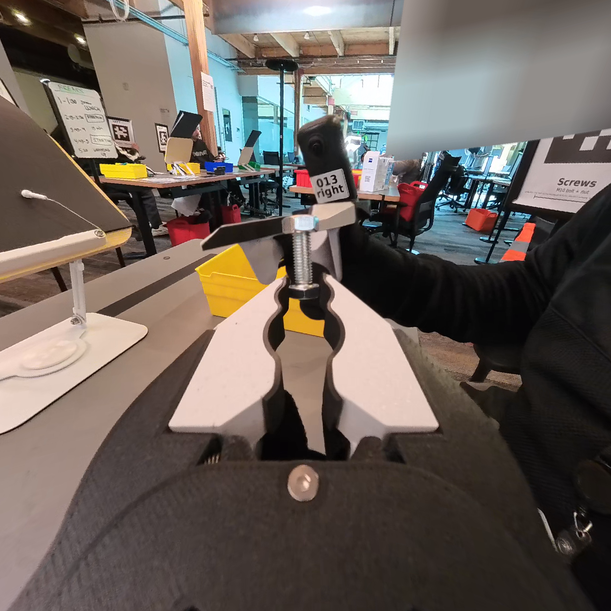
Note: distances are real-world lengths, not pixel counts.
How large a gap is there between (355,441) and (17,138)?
592 millimetres

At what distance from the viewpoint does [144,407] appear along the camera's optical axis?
6.7 centimetres

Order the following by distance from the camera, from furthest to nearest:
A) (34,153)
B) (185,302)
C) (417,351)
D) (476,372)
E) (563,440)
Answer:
1. (476,372)
2. (185,302)
3. (34,153)
4. (563,440)
5. (417,351)

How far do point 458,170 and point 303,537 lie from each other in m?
6.18

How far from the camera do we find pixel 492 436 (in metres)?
0.06

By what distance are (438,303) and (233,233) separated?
0.26 metres

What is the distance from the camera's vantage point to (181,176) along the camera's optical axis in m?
2.48

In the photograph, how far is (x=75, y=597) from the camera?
0.04 metres

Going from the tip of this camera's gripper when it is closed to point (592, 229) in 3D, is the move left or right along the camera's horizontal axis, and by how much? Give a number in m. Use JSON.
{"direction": "right", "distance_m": 0.289}

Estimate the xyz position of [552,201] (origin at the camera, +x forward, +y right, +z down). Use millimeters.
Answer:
(484, 467, -196)

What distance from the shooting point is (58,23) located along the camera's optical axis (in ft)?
15.80

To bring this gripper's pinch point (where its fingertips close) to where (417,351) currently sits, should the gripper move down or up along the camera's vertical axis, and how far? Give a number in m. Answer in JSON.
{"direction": "down", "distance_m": 0.031}

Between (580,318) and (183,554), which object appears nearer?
(183,554)

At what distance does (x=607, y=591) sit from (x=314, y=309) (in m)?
0.27

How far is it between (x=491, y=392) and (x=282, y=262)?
1.143 feet

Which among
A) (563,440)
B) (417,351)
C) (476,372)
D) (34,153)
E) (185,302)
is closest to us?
(417,351)

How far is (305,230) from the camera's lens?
4.99 inches

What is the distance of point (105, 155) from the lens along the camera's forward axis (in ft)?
4.89

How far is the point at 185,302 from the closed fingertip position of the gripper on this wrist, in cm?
48.2

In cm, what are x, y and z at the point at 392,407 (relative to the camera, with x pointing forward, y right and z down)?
(6.7, 2.3, 2.7)

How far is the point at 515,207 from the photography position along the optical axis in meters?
0.55

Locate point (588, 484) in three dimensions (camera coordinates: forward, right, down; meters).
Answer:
(0.173, 0.191, 0.121)

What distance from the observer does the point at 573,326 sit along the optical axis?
230mm

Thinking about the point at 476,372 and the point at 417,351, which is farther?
the point at 476,372

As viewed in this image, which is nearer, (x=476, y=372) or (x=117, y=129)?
(x=476, y=372)

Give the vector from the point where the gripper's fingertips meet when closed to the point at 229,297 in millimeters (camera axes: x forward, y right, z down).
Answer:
(324, -142, 0)

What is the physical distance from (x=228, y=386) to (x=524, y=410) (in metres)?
0.30
